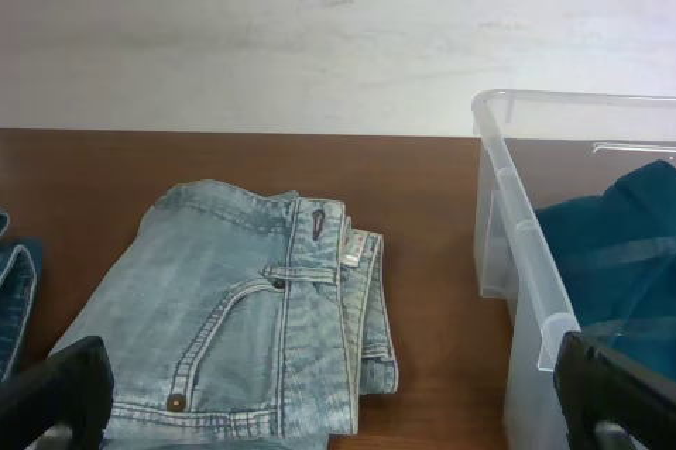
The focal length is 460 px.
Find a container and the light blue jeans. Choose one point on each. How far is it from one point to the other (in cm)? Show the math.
Container: at (566, 140), depth ~ 35.9 cm
Light blue jeans: at (233, 315), depth ~ 29.5 cm
Gap in the image plane ~ 27.5 cm
Depth gap = 35.9 - 29.5 = 6.4 cm
Total distance = sqrt(gap in the image plane**2 + depth gap**2) = sqrt(27.5**2 + 6.4**2) = 28.2 cm
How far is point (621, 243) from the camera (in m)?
0.28
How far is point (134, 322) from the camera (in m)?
0.28
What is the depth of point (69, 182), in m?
0.52
